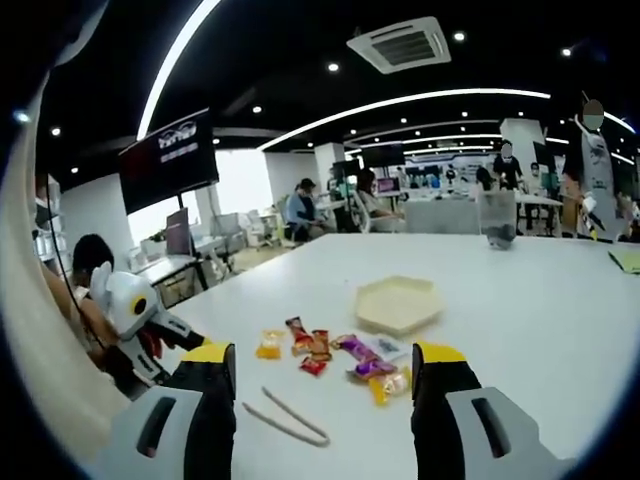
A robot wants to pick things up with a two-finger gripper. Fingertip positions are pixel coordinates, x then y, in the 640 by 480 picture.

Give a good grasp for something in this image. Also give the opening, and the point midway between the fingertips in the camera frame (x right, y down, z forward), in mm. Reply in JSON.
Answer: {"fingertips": [[255, 343], [291, 343]], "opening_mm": 81, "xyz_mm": [-105, 198, 394]}

